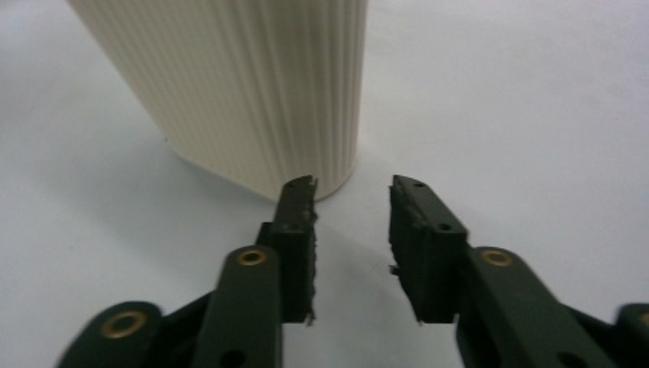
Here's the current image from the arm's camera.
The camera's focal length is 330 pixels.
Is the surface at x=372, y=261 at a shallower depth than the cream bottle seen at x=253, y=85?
No.
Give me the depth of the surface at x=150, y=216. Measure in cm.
~15 centimeters.
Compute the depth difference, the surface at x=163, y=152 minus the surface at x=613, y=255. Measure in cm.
~4 centimeters.
